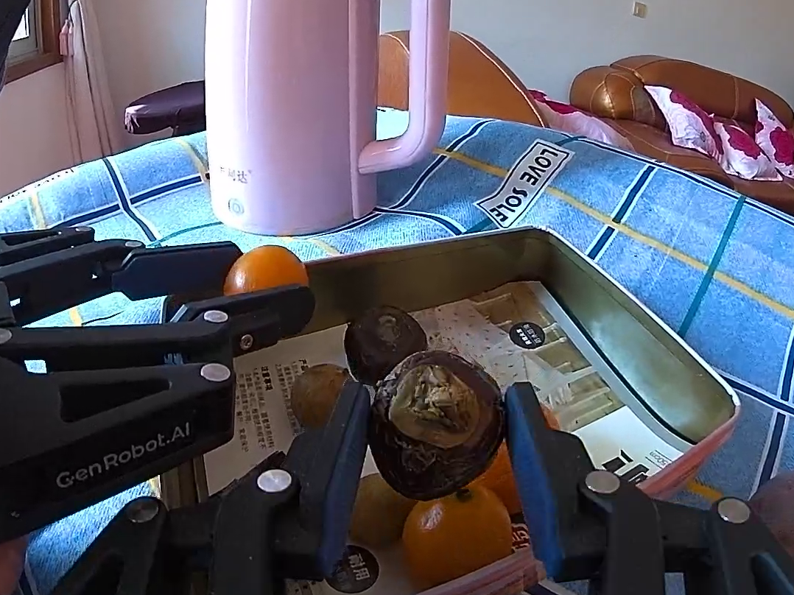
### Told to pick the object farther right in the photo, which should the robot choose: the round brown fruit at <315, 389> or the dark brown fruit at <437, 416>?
the dark brown fruit

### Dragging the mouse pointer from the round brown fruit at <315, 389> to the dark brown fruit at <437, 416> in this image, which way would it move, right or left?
right

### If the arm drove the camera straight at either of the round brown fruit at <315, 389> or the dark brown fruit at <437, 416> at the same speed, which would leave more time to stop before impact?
the round brown fruit

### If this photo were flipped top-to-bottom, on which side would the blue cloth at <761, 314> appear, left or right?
right

